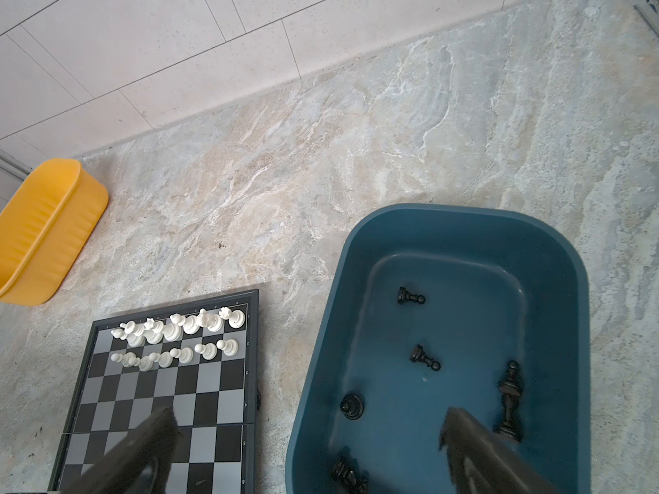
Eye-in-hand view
My fingers vs the pawn @ (227,345): how far apart, left to right?
1. right 7.9 centimetres
2. left 7.9 centimetres
2
How far would my fingertips travel in a straight line to get to the black chessman @ (419,355)?
1. 33.7 centimetres
2. 64.0 centimetres
3. 17.8 centimetres
3
What is the distance that the fingertips are from the blue tray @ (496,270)?
1. 48.8 centimetres
2. 11.9 centimetres
3. 24.0 centimetres
3
